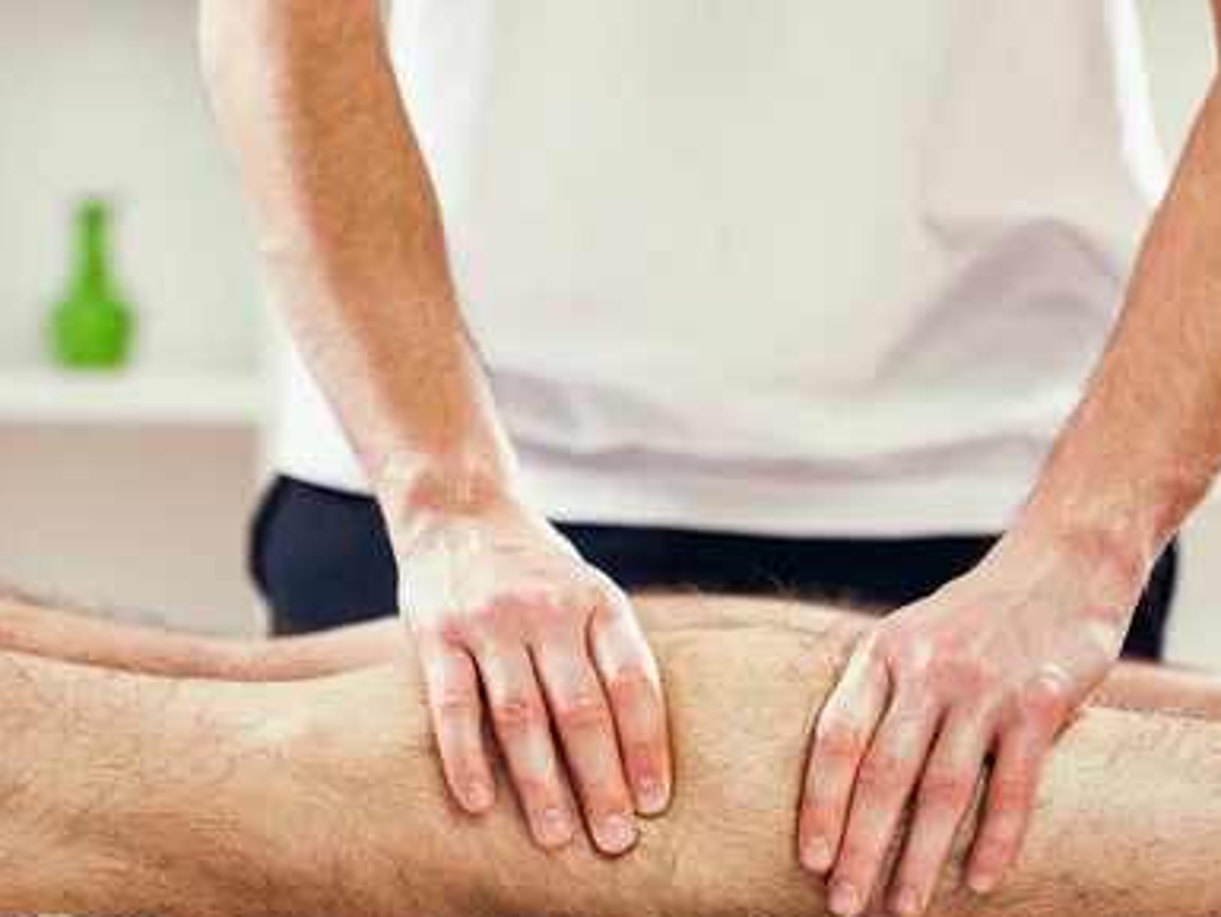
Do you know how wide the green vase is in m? ~0.08 m
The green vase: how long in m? ~0.18 m
